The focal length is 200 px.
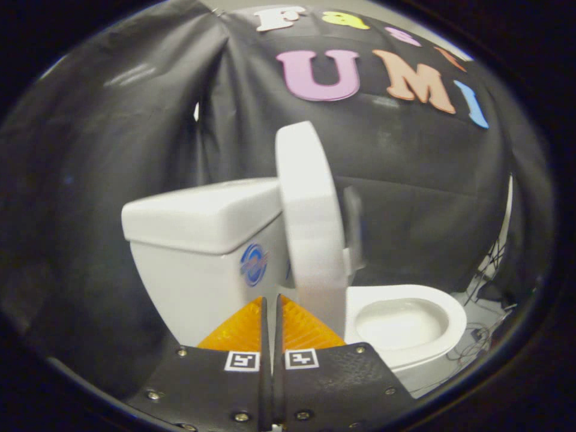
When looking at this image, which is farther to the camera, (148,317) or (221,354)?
(148,317)

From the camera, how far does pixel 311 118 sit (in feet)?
2.101

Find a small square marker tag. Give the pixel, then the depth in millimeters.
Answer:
(302, 359), 61 millimeters

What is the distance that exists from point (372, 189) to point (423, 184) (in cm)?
22.7

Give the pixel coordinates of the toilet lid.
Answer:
[311,222]

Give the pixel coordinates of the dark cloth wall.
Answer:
(110, 119)

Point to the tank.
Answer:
[200,252]

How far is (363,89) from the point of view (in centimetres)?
57.0

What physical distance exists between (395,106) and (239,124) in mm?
613

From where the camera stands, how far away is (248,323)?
0.098 m

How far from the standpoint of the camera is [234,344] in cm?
7.5

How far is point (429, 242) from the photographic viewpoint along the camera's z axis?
2.115 ft

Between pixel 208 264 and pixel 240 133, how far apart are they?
0.644 metres

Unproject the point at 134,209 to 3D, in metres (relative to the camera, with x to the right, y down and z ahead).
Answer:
(-0.135, -0.008, 0.136)

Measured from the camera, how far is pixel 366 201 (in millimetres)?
668

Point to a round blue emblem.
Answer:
(253, 264)

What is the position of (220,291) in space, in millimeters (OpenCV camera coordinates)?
(-52, 68, 137)

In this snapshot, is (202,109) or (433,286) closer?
(202,109)

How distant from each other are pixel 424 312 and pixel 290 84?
3.269ft

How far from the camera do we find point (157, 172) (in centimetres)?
42.4

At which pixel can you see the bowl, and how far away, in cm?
(404,324), 38.9 cm

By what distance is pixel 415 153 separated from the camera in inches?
23.65

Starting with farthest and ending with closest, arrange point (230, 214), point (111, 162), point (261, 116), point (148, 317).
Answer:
point (261, 116) > point (148, 317) > point (111, 162) > point (230, 214)
